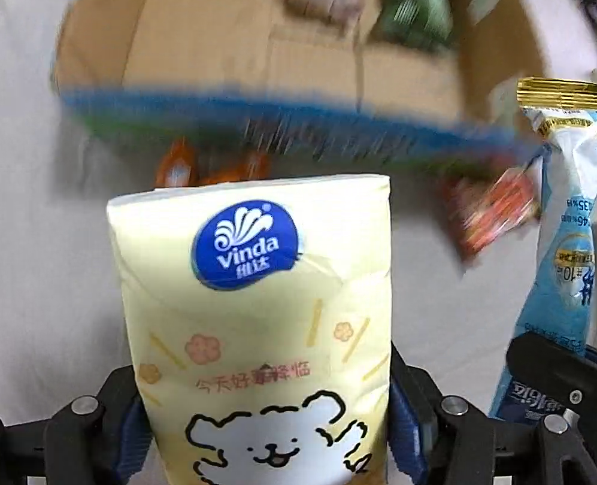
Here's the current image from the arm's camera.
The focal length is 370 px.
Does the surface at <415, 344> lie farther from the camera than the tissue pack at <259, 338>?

Yes.

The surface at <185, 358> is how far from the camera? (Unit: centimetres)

7.4 centimetres.

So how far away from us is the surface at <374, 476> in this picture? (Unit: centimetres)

8.6 centimetres.

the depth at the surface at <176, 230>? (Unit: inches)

2.8 inches.

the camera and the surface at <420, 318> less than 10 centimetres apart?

No.

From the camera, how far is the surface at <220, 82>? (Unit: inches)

10.5 inches.

